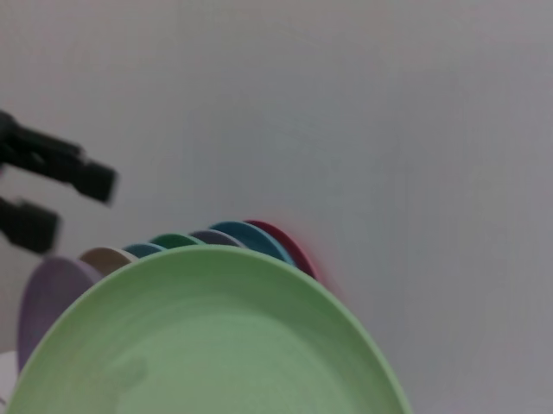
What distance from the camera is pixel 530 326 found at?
0.386 meters

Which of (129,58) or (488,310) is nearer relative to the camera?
(488,310)

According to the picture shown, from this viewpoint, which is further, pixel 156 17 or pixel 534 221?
pixel 156 17

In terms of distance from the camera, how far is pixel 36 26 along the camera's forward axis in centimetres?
58.3

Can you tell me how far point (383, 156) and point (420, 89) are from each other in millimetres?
59

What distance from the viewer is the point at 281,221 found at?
18.94 inches

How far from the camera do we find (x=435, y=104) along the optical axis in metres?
0.400

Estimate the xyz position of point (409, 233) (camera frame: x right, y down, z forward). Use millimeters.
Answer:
(102, 20, 421)

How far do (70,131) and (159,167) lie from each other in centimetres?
12.1

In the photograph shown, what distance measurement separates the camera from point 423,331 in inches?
16.66

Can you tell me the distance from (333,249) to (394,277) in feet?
0.191

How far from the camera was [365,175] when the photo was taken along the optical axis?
435 mm

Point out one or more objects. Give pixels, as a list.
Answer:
- plate (208, 346)

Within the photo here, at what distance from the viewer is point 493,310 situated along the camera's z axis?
0.395 meters

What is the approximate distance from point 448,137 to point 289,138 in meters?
0.139

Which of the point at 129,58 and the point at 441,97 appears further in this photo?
the point at 129,58

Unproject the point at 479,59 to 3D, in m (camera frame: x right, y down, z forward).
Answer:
(0.143, -0.108, 0.382)

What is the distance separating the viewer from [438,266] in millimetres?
412
